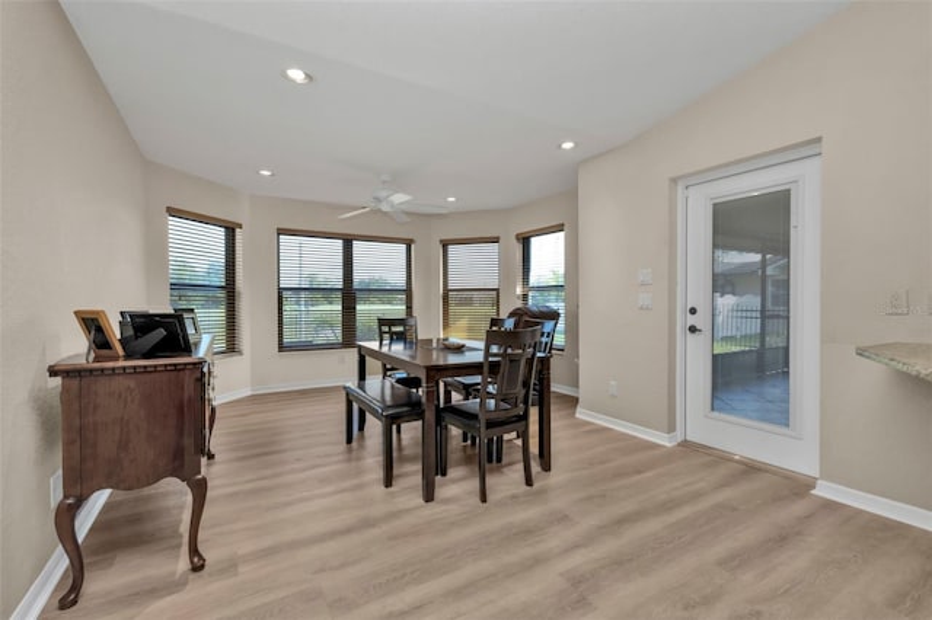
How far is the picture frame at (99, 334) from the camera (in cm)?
182.1
